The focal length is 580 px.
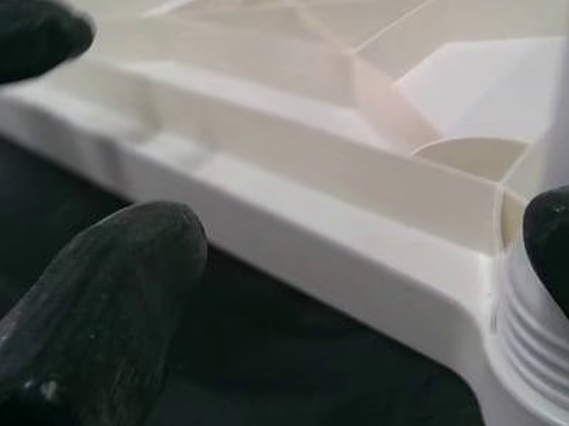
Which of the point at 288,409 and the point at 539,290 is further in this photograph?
the point at 288,409

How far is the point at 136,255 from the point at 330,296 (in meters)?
0.13

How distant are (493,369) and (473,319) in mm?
15

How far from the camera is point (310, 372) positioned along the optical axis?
0.605 feet

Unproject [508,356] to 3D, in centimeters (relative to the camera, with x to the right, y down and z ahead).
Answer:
(5.1, 3.3, 13.2)

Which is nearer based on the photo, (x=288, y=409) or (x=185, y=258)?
(x=185, y=258)

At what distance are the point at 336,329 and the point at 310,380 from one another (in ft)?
0.06

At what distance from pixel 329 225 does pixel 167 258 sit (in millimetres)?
105

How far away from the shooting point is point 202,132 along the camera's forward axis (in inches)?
9.08

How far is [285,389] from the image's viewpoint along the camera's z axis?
18.2 cm

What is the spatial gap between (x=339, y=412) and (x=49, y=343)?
0.13 m

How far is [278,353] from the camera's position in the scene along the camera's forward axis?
0.19 metres

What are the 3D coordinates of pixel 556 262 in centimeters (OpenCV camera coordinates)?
(4.2, 0.8, 8.8)

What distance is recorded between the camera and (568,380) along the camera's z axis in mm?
116

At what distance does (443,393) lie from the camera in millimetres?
169

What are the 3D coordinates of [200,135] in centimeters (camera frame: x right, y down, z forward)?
(-3.3, -3.2, 23.2)

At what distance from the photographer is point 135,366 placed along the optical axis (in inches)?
2.87

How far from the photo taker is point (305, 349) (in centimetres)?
19.1

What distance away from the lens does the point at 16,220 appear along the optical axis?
0.981 ft

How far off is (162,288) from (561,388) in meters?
0.09
